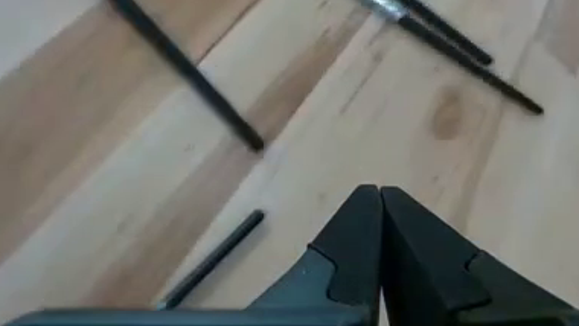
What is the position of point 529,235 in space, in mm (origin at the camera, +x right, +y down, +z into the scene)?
(125, 38, 249)

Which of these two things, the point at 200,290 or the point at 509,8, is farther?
the point at 509,8

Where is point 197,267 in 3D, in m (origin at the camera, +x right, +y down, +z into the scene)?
(-0.033, 0.037, 0.185)

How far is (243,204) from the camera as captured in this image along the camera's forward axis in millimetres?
197

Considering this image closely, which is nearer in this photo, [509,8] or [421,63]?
[421,63]

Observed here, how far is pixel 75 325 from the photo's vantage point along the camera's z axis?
0.037 metres

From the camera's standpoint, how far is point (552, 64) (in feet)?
0.971

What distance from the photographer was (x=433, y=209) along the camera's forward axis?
0.231 m

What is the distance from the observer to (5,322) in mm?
161

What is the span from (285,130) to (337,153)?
0.026 meters

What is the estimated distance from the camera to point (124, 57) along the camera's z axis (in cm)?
19.5

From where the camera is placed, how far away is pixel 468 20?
0.908 feet

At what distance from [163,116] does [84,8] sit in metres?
0.052

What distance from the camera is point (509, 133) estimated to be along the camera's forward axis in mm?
264

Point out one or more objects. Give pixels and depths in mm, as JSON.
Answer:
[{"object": "dark handle", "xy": [217, 259], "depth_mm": 188}]

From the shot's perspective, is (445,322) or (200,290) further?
(200,290)

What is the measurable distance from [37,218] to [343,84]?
0.442 ft

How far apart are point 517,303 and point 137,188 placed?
0.493 ft
